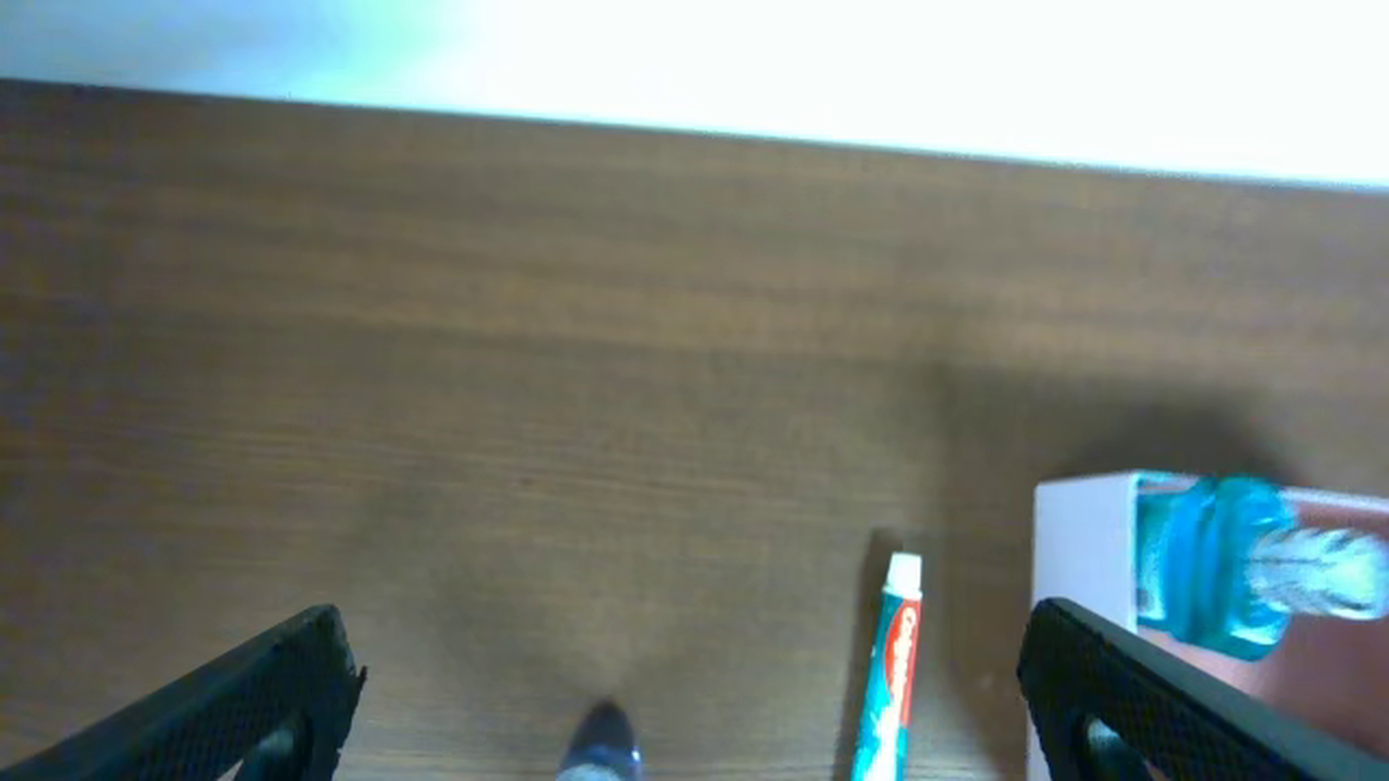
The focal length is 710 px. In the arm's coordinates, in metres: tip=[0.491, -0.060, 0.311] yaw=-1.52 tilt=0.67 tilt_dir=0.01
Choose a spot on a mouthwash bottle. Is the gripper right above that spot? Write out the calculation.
Mouthwash bottle: at (1242, 567)
Spot straight below the gripper: (676, 567)
Gap right in the picture ≈ 0.233 m
Gap up in the picture ≈ 0.005 m
Picture right, in the arm's axes = (cos(yaw), sin(yaw)) = (cos(-1.52), sin(-1.52)) = (0.051, -0.999)
Picture up, in the arm's axes = (-sin(yaw), cos(yaw)) = (0.999, 0.051)
Move = gap right × picture right + gap up × picture up = 0.233 × (0.051, -0.999) + 0.005 × (0.999, 0.051) = (0.017, -0.233) m
Goal = tip + move = (0.491, -0.060) + (0.017, -0.233) = (0.508, -0.293) m
Distance to move = √(0.017² + (-0.233)²) = 0.234 m
Lined up (within 0.02 m)? 0.234 ≥ 0.02, so no
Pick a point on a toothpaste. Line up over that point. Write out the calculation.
Toothpaste: at (899, 589)
Spot straight below the gripper: (676, 567)
Gap right in the picture ≈ 0.127 m
Gap up in the picture ≈ -0.010 m
Picture right, in the arm's axes = (cos(yaw), sin(yaw)) = (cos(-1.52), sin(-1.52)) = (0.051, -0.999)
Picture up, in the arm's axes = (-sin(yaw), cos(yaw)) = (0.999, 0.051)
Move = gap right × picture right + gap up × picture up = 0.127 × (0.051, -0.999) + (-0.010) × (0.999, 0.051) = (-0.004, -0.127) m
Goal = tip + move = (0.491, -0.060) + (-0.004, -0.127) = (0.487, -0.187) m
Distance to move = √((-0.004)² + (-0.127)²) = 0.127 m
Lined up before the move (within 0.02 m)? 0.127 ≥ 0.02, so no
